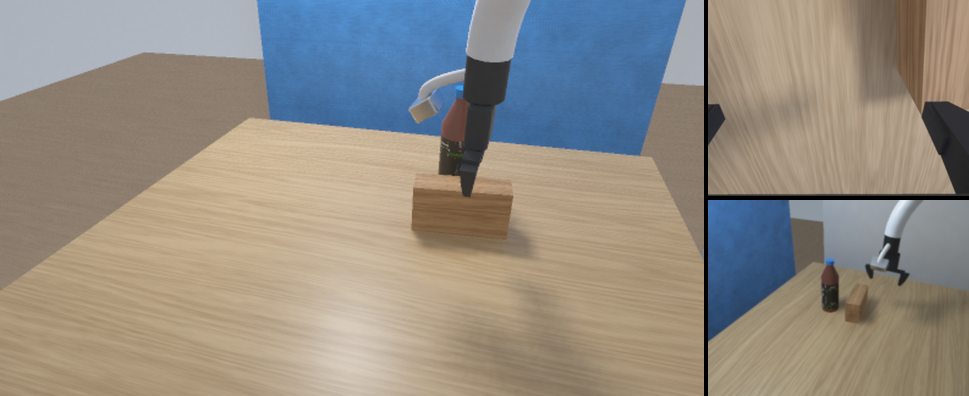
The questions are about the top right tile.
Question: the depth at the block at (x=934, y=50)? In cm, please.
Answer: 14.8 centimeters.

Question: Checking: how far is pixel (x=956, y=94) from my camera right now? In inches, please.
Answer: 6.6 inches.

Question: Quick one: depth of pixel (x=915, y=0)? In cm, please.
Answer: 15.0 centimeters.

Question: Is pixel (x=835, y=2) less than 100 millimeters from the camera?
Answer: No.

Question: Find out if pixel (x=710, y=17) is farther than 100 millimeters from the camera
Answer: Yes.

